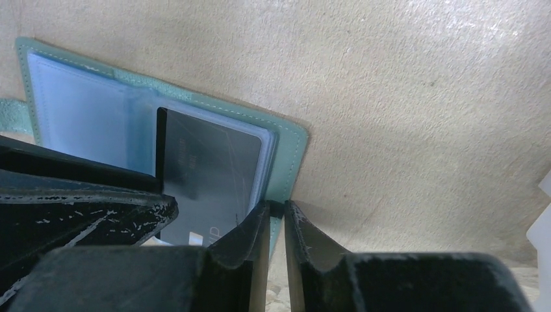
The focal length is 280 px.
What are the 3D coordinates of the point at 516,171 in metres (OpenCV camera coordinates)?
(0.098, 0.005, 0.116)

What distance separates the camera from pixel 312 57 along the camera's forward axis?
0.386 feet

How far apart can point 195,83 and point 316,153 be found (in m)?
0.07

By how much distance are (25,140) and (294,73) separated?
18.2cm

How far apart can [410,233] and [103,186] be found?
5.54 inches

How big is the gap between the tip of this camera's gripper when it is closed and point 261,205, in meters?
0.02

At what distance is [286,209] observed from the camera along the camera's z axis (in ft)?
0.46

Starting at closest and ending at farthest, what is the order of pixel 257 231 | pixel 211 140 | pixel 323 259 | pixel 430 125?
pixel 323 259, pixel 257 231, pixel 430 125, pixel 211 140

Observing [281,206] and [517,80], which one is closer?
[517,80]

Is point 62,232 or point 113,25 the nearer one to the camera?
point 62,232

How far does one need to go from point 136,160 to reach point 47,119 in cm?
6.4

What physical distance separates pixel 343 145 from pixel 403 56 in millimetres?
44

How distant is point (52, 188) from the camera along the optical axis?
9.2 cm

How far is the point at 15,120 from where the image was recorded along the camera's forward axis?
17.4cm

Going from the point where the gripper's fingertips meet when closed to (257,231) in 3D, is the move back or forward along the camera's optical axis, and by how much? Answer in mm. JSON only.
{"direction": "back", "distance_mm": 51}

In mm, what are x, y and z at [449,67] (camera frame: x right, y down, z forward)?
(64, -35, 107)

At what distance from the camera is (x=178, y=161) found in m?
0.15

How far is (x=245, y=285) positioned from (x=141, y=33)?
127 millimetres

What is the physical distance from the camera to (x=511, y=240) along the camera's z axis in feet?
0.42

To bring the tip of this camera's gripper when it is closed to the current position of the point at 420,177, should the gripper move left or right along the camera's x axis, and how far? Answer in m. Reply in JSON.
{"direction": "right", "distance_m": 0.065}

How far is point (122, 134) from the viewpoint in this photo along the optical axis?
153 mm

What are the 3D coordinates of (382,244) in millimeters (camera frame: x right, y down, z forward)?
(53, 44, 147)

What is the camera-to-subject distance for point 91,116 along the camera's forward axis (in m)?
0.15

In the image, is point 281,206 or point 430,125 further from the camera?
point 281,206

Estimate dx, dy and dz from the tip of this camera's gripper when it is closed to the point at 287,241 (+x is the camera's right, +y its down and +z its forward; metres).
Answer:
(0.005, 0.016, -0.002)

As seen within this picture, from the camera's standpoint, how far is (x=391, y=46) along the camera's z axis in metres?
0.11

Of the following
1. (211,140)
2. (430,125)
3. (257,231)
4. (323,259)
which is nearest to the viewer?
(323,259)
